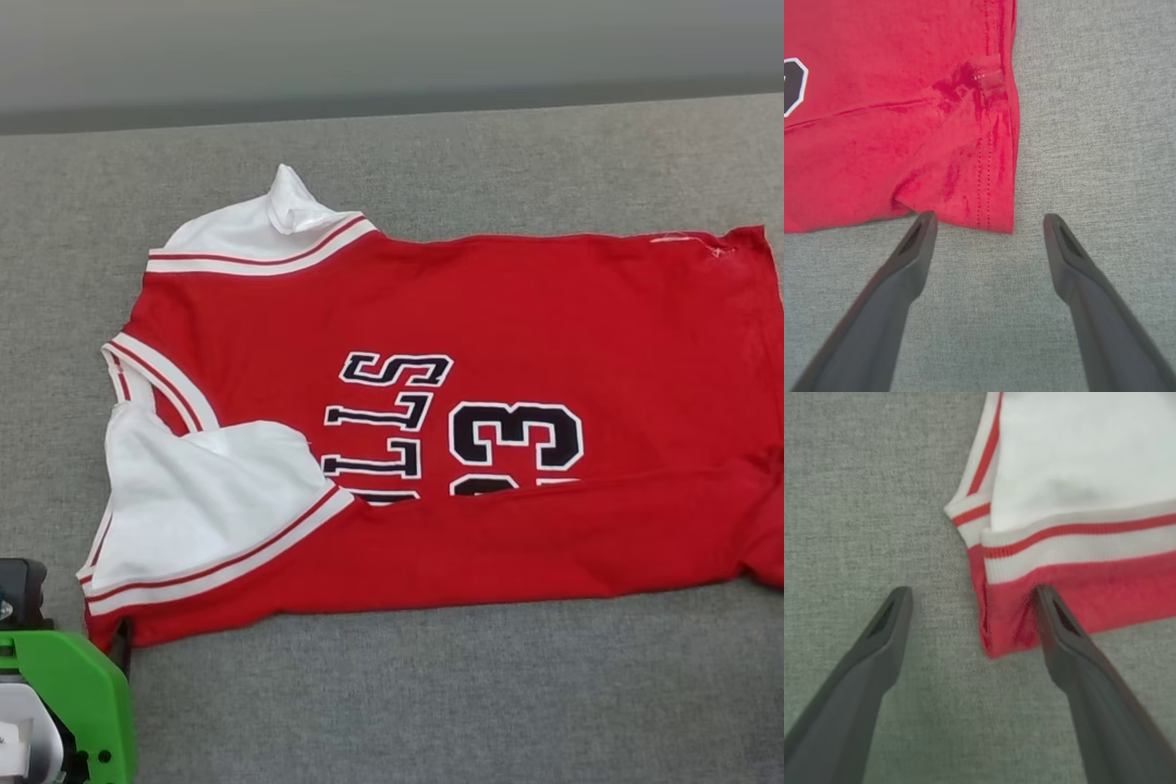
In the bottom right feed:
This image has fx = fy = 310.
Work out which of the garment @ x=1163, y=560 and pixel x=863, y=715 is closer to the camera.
Pixel x=863, y=715.
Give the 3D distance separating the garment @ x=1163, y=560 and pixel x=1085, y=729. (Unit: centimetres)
6.1 cm.
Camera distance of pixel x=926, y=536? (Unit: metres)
0.106 m.
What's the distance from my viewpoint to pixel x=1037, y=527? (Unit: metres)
0.098 m.
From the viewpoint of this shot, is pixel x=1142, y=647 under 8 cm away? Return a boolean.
False
